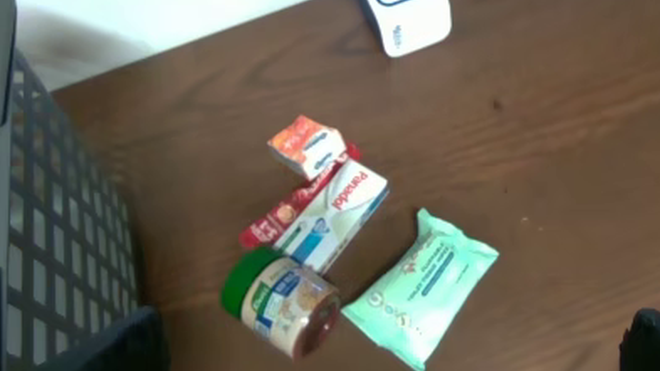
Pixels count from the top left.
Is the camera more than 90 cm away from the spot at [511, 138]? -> No.
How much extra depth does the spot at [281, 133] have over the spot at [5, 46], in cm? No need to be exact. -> 24 cm.
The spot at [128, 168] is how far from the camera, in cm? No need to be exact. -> 64 cm.
